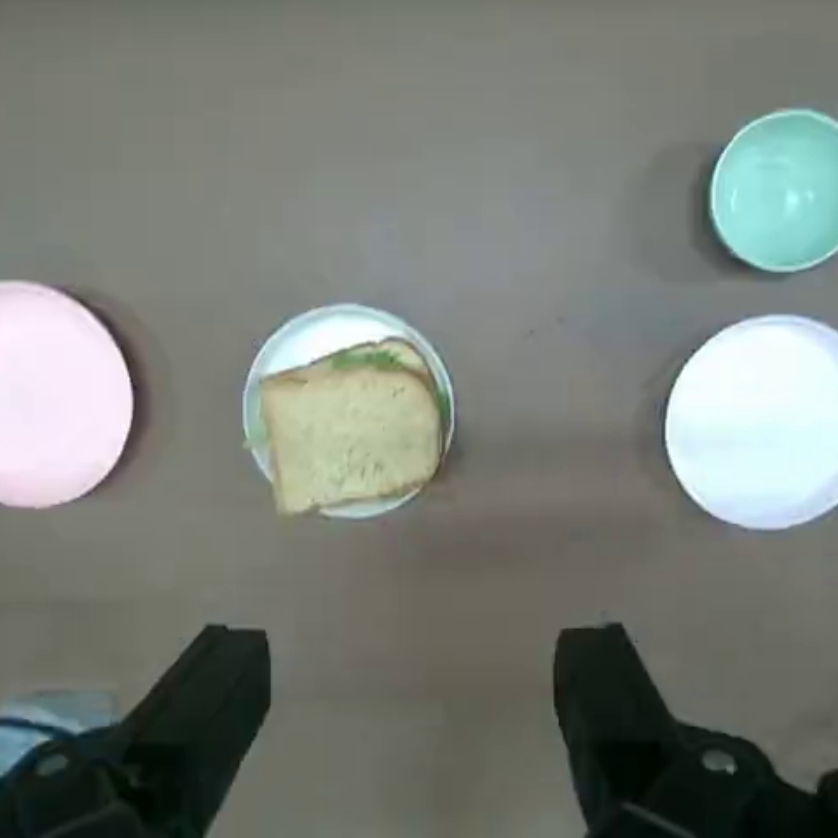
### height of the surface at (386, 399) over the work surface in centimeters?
3.4 centimetres.

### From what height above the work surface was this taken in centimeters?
60.0 centimetres.

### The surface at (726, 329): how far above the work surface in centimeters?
1.6 centimetres.

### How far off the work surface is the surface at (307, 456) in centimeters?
4.3 centimetres.

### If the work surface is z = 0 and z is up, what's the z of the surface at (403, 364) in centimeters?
2.4 centimetres.

